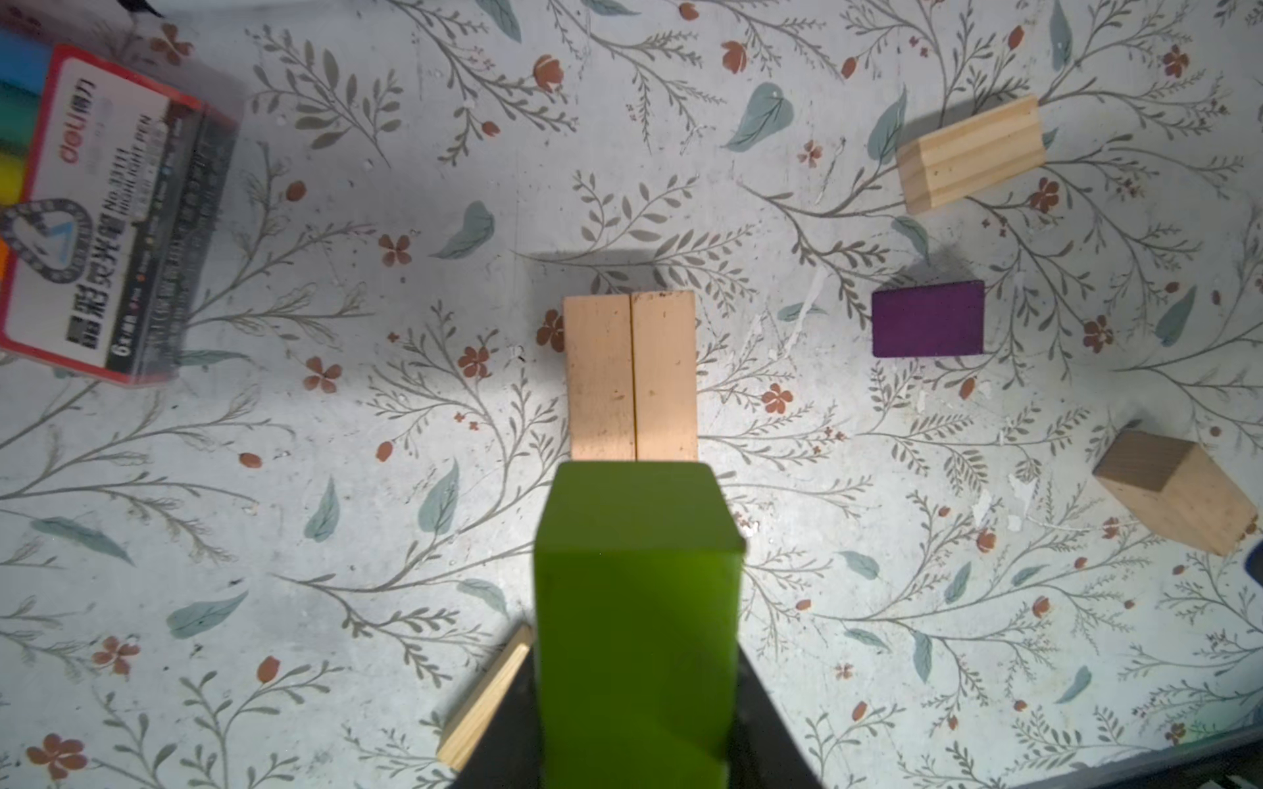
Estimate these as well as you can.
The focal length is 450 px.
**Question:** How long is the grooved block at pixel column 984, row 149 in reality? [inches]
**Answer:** I'd put the grooved block at pixel column 984, row 149 at 2.5 inches.

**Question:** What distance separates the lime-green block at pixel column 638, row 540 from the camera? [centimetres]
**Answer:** 6.2 centimetres, roughly.

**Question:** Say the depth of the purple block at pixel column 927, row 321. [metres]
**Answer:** Roughly 0.197 metres.

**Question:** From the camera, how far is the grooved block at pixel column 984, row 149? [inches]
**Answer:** 7.6 inches from the camera.

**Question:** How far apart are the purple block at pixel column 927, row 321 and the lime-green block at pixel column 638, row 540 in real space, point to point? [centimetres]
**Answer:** 19.4 centimetres or so.

